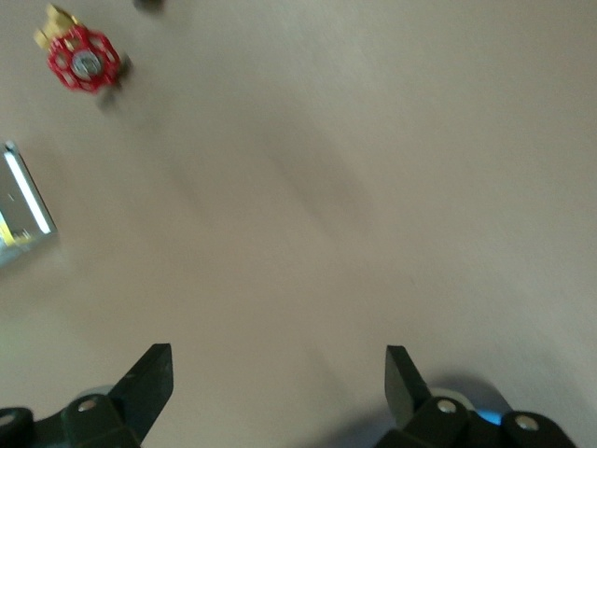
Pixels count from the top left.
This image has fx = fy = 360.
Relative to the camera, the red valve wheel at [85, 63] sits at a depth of 28 cm.
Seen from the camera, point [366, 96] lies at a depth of 26 cm.
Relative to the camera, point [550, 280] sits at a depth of 25 cm.
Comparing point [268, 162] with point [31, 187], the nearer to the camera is point [268, 162].
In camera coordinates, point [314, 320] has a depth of 29 cm.
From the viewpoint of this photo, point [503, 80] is 24 cm away.
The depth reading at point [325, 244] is 28 cm.
